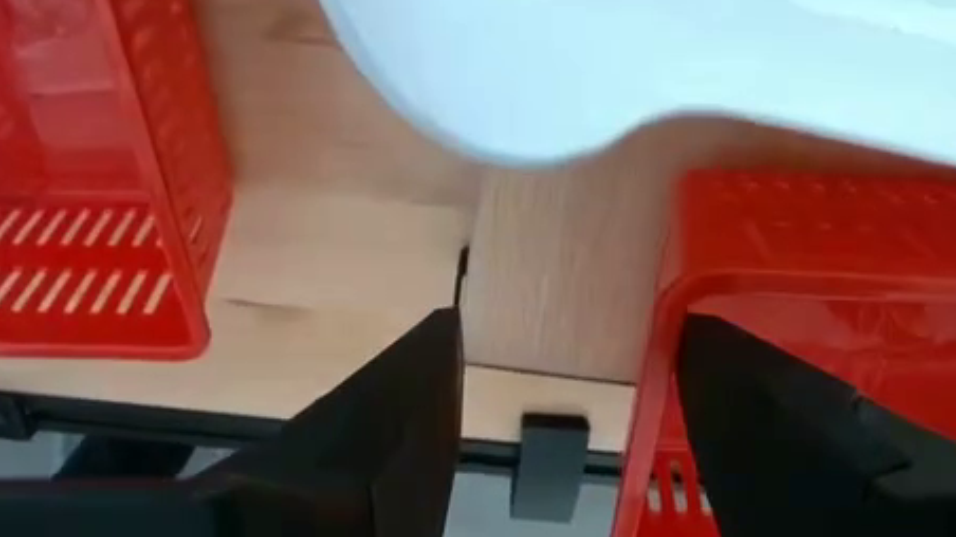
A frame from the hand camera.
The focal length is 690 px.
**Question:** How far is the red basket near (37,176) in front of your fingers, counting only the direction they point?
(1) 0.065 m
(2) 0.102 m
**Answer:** (2) 0.102 m

